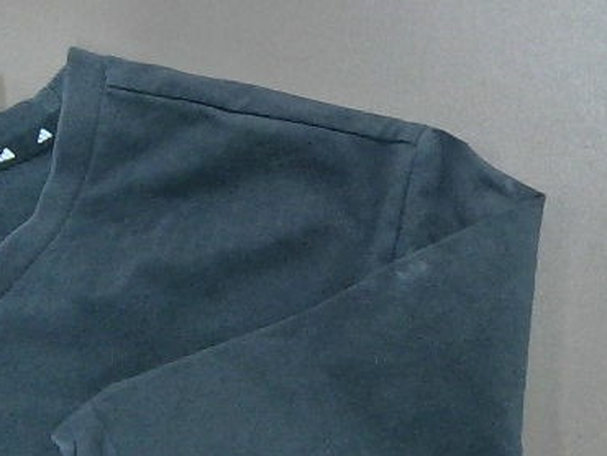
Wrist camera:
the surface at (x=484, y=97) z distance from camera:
0.27 m
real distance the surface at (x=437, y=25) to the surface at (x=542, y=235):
0.09 m
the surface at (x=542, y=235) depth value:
0.26 m
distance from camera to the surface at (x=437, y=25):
0.28 m
